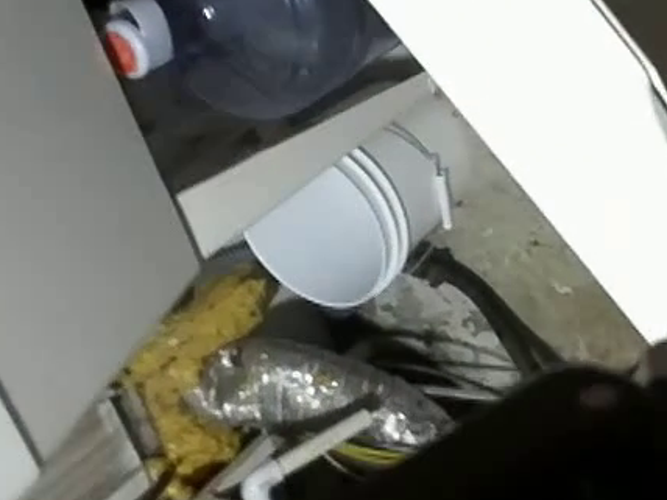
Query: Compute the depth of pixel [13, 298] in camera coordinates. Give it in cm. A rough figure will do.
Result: approximately 102 centimetres
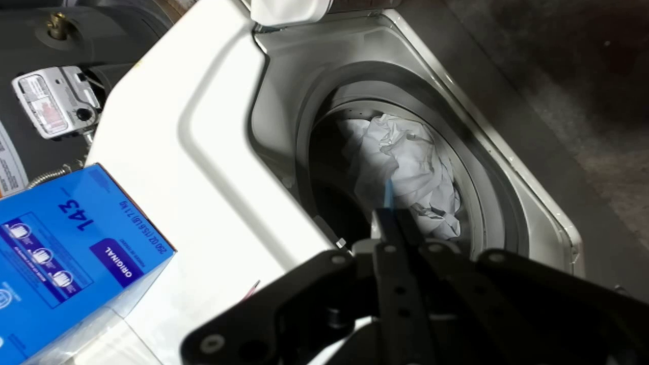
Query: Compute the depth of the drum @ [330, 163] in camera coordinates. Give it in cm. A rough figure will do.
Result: approximately 90 centimetres
